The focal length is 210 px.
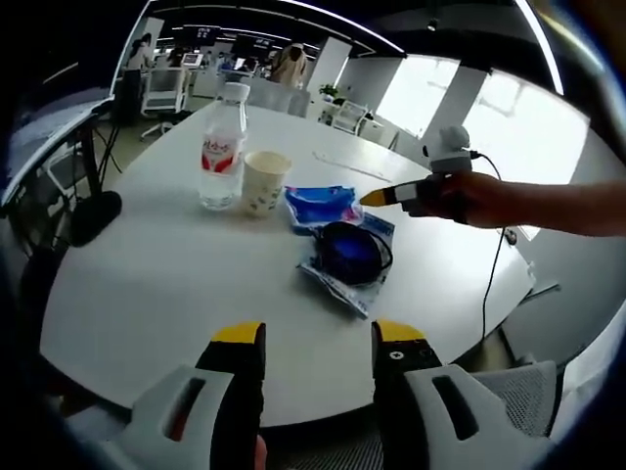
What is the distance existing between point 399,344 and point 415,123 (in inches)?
154.88

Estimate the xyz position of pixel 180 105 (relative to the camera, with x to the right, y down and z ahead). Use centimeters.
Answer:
(-158.6, -146.7, 161.6)

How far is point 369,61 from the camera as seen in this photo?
4.12 metres

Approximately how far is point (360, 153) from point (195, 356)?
854 mm

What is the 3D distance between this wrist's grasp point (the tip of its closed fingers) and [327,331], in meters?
0.09

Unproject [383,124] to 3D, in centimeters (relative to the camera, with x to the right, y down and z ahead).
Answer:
(131.8, -223.0, 367.4)

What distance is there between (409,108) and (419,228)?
385.2 centimetres

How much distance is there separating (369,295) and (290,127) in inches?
28.41

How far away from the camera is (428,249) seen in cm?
41.8

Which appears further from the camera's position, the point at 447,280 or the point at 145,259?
the point at 447,280

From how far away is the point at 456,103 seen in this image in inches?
84.72

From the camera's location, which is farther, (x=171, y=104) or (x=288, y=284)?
(x=171, y=104)

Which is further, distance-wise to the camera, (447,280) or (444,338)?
(447,280)

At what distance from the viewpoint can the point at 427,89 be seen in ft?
8.78

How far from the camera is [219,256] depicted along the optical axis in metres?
0.22

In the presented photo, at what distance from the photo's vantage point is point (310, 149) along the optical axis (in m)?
0.61

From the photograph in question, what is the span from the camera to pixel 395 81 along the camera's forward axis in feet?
11.17

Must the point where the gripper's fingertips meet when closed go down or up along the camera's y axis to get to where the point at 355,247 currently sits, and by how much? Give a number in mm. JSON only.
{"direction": "up", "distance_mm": 31}

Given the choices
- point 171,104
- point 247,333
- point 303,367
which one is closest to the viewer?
point 247,333

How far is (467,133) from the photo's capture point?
0.20 metres

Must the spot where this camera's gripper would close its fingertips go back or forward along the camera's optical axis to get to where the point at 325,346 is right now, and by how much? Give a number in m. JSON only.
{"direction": "forward", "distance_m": 0.062}

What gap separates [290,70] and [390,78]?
9.467 ft

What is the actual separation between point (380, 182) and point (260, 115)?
58.3 centimetres

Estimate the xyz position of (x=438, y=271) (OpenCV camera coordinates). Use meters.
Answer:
(0.243, 0.077, 0.367)

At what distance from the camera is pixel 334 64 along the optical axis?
4141 mm

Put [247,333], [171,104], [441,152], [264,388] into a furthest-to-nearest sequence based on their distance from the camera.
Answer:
[171,104] > [441,152] > [264,388] > [247,333]

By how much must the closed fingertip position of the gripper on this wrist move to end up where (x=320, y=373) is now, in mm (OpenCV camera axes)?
(3, 80, 38)
